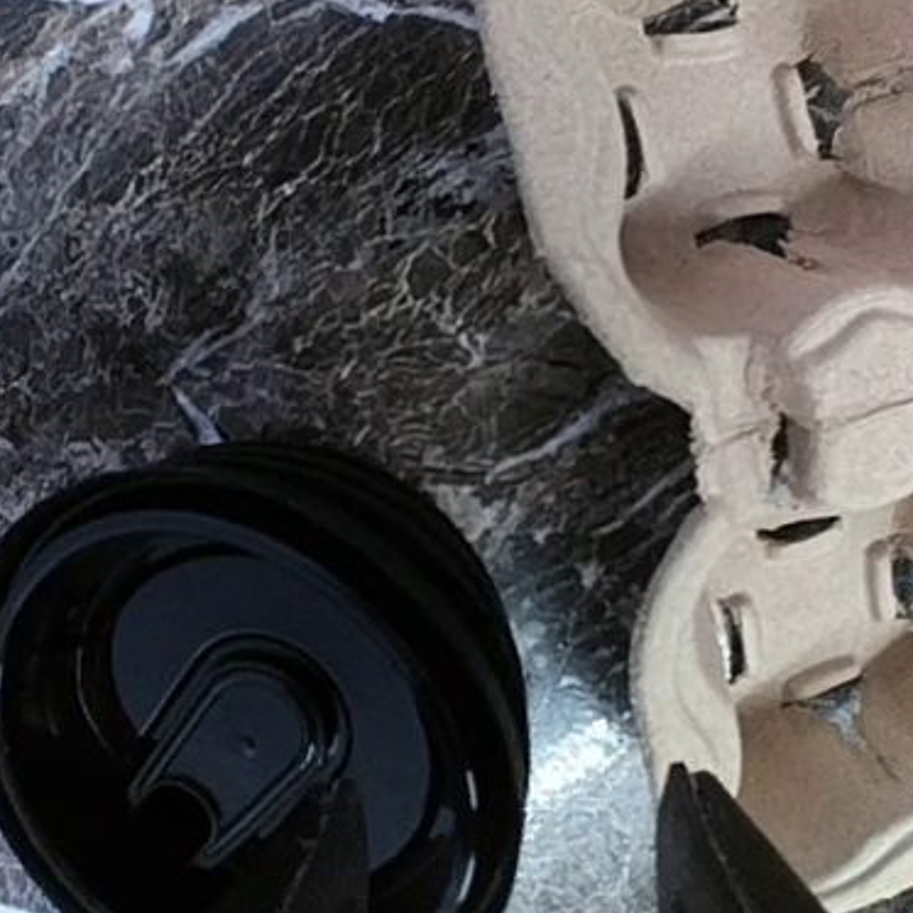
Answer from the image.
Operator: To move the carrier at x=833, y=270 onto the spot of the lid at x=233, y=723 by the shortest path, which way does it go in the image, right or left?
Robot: Left.
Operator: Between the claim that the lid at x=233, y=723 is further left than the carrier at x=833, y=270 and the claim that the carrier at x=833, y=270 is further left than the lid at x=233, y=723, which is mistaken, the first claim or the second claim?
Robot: The second claim.
